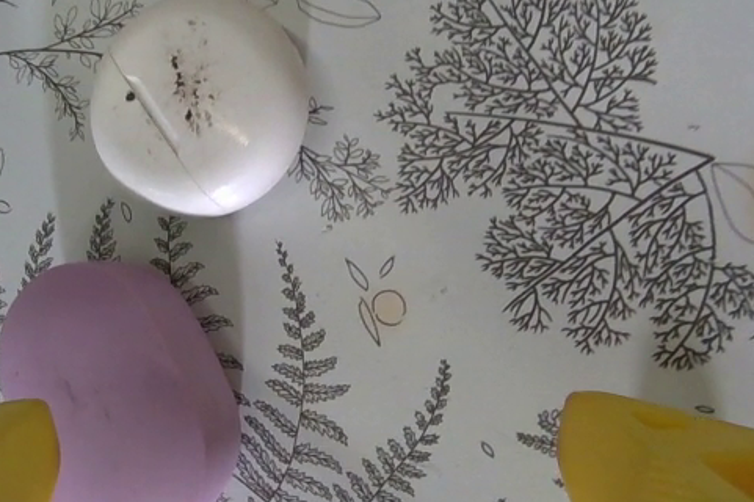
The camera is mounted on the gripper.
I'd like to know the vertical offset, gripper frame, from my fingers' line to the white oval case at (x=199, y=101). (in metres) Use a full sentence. To bring the jaws onto the white oval case at (x=199, y=101) vertically in the wrist view, the gripper should travel 0.036m up.
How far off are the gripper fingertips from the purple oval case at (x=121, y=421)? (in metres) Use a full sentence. The gap between the jaw tips and the purple oval case at (x=121, y=421) is about 0.045m.
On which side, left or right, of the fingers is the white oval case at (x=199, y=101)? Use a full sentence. To reach the white oval case at (x=199, y=101), the hand has to go left.
